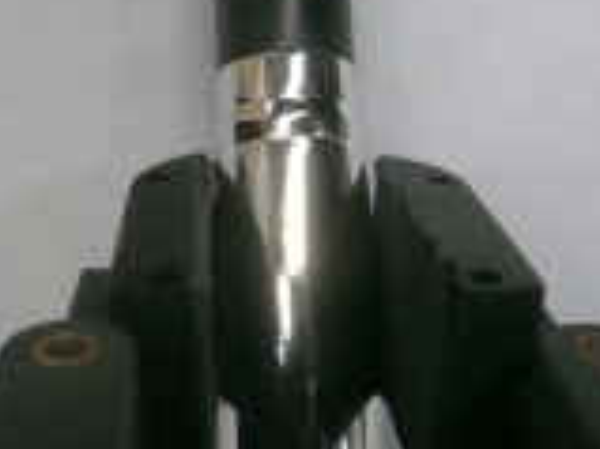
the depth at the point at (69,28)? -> about 11.4 cm
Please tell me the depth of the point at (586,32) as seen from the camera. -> about 12.3 cm
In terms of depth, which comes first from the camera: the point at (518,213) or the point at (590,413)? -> the point at (590,413)
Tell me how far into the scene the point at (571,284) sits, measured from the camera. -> about 11.8 cm
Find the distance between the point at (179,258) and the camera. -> about 8.2 cm
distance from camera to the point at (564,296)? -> about 11.8 cm
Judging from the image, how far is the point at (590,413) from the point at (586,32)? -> about 7.1 cm
